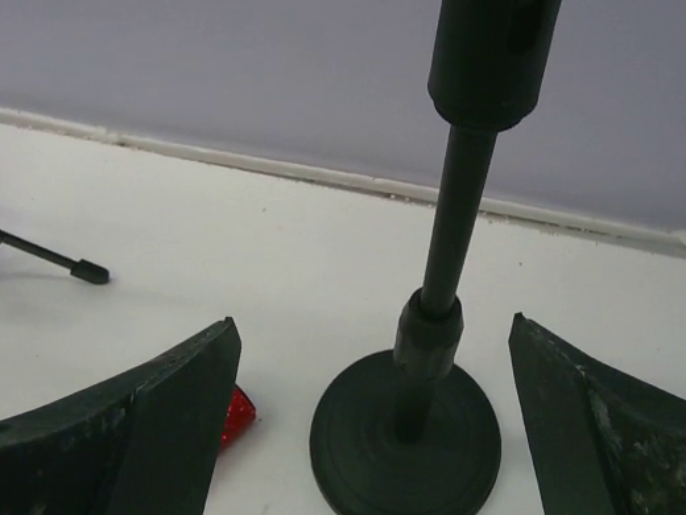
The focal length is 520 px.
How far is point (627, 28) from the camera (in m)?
0.31
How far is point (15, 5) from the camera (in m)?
0.38
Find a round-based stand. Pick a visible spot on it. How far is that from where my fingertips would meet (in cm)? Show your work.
Where the fingertips would meet: at (372, 334), depth: about 14.9 cm
Round-based stand: at (400, 493), depth: about 27.3 cm
Ahead = object depth - fingertip depth = 27.3 - 14.9 = 12.4 cm
Right of the fingertips: about 0.9 cm
Down from the fingertips: about 10.0 cm
Distance = sqrt(ahead^2 + right^2 + down^2) = sqrt(12.4^2 + 0.9^2 + 10.0^2) = 16.0 cm
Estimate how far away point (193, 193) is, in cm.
41.1
